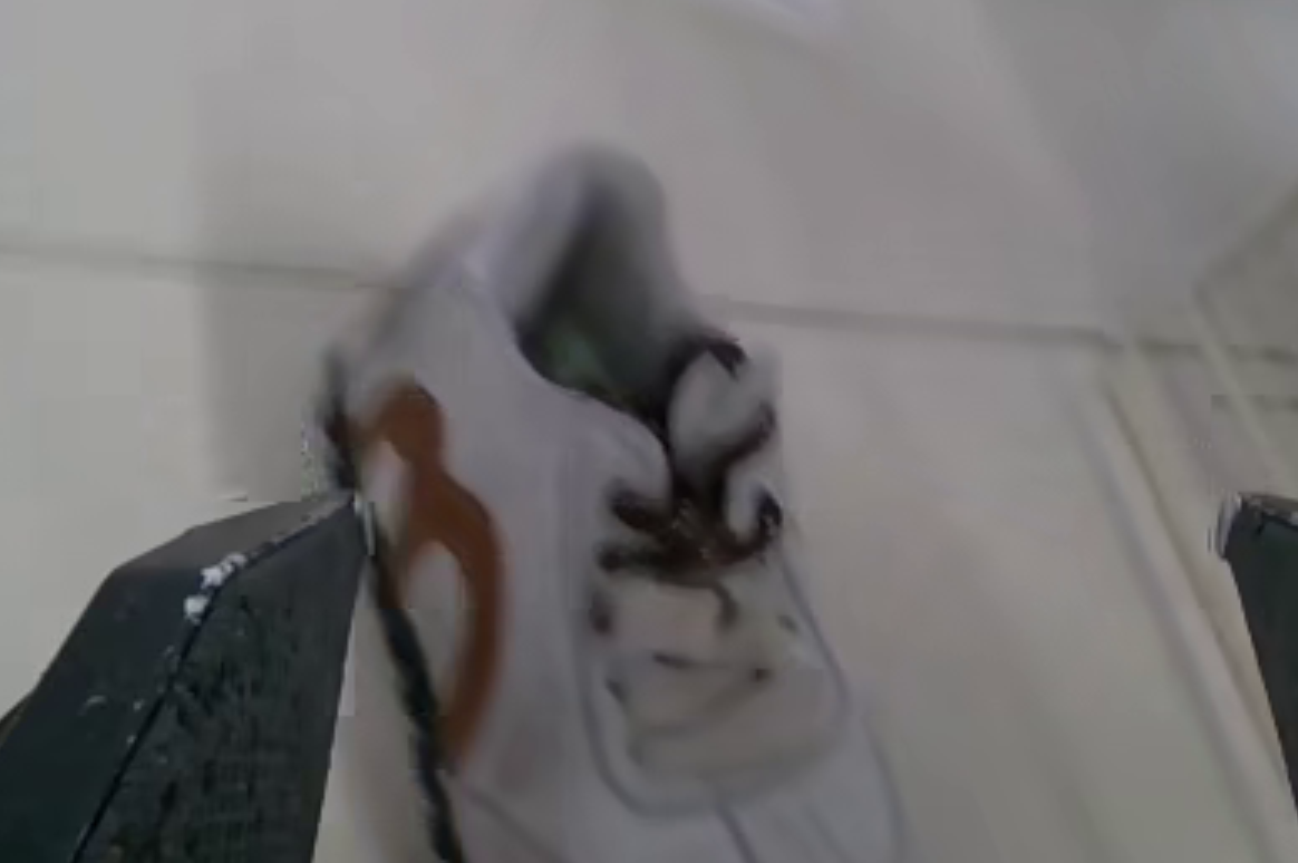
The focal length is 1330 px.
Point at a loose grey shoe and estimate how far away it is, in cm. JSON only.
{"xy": [613, 650], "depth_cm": 20.2}
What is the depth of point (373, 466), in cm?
22.9
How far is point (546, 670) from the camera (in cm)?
20.2
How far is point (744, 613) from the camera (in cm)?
20.7
